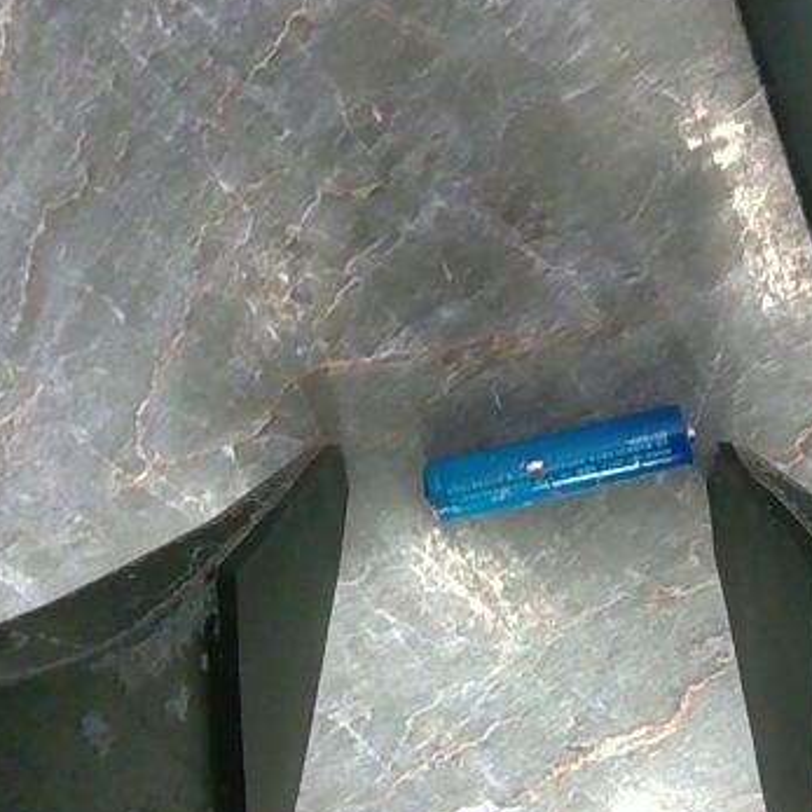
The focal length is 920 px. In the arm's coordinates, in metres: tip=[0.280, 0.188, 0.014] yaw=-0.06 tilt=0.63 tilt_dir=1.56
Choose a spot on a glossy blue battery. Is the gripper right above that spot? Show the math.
Glossy blue battery: pixel (572, 462)
Where the gripper would land: (524, 471)
Error right in the picture: about 0.007 m
Error up in the picture: about 0.003 m
Picture right, in the arm's axes = (cos(yaw), sin(yaw)) = (cos(-0.06), sin(-0.06)) = (0.998, -0.060)
Picture up, in the arm's axes = (-sin(yaw), cos(yaw)) = (0.060, 0.998)
Move = error right * picture right + error up * picture up = 0.007 * (0.998, -0.060) + 0.003 * (0.060, 0.998) = (0.007, 0.003) m
Goal = tip + move = (0.280, 0.188) + (0.007, 0.003) = (0.287, 0.191) m
Length of the move = sqrt(0.007^2 + 0.003^2) = 0.008 m
Lined up (within 0.02 m)? 0.008 < 0.02, so yes
